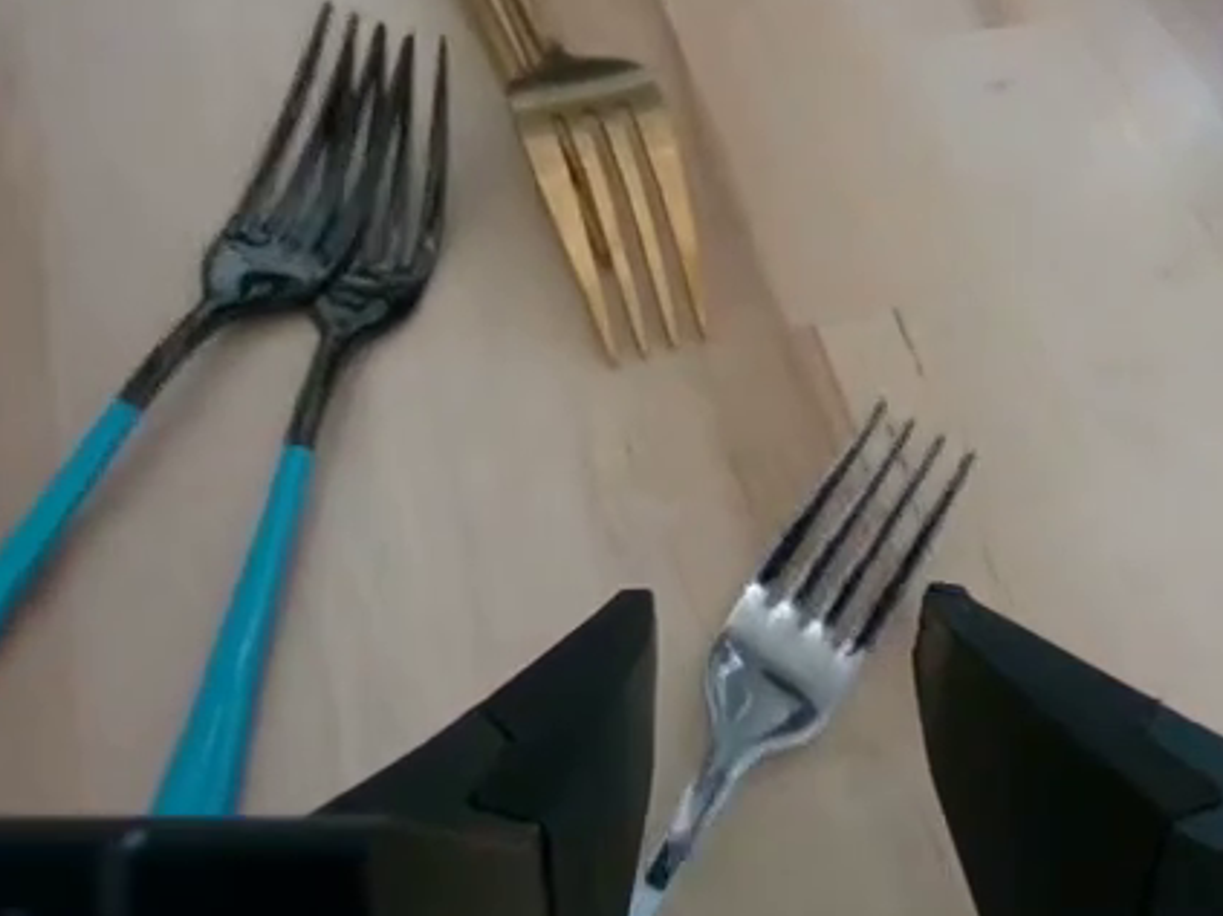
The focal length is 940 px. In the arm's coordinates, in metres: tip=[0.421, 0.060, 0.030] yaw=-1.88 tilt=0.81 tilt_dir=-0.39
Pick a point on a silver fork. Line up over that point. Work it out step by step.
Silver fork: at (819, 579)
Where the gripper would land: (760, 688)
Gap right in the picture ≈ 0.010 m
Gap up in the picture ≈ 0.018 m
Picture right, in the arm's axes = (cos(yaw), sin(yaw)) = (cos(-1.88), sin(-1.88)) = (-0.304, -0.953)
Picture up, in the arm's axes = (-sin(yaw), cos(yaw)) = (0.953, -0.304)
Move = gap right × picture right + gap up × picture up = 0.010 × (-0.304, -0.953) + 0.018 × (0.953, -0.304) = (0.014, -0.015) m
New position = tip + move = (0.421, 0.060) + (0.014, -0.015) = (0.435, 0.045) m
Length of the move = √(0.014² + (-0.015)²) = 0.021 m
Lined up before moving (within 0.02 m)? 0.021 ≥ 0.02, so no
